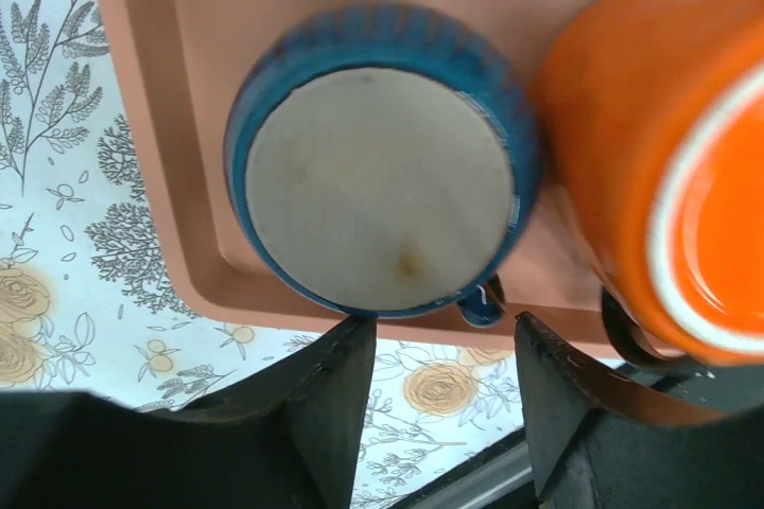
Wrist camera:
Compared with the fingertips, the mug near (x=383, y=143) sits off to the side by 1.3 centimeters to the left.
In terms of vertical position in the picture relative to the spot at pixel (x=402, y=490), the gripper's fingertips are further up.
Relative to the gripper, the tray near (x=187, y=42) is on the left.
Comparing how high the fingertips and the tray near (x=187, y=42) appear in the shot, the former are lower.
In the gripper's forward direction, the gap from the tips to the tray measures 6.5 centimeters.
